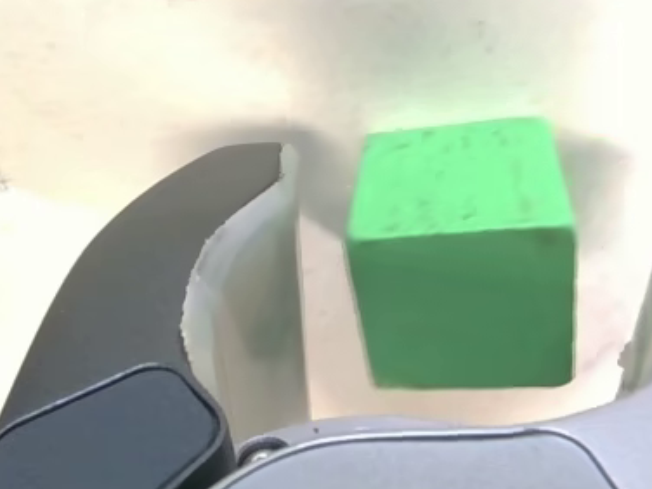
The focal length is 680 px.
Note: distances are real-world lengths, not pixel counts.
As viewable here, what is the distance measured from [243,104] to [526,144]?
0.207ft

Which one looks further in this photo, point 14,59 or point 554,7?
point 14,59

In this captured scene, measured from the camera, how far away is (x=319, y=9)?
13.9 cm

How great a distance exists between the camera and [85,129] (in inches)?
6.49

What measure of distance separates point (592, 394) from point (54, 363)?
0.163 m

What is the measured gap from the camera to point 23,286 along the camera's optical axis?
20.3 cm

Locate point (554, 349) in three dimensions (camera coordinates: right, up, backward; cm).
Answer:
(4.2, -1.9, -12.8)

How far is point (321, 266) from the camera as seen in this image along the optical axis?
18.1 centimetres

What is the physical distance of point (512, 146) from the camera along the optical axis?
5.36 inches

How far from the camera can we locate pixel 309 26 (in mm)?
142

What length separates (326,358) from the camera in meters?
0.203

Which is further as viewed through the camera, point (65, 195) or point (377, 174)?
point (65, 195)

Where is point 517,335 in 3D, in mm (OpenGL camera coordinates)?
(35, -17, -127)

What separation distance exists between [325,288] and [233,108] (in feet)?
0.188

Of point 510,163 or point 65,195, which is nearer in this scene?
point 510,163

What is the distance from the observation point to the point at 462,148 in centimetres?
13.9

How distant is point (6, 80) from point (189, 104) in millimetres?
47
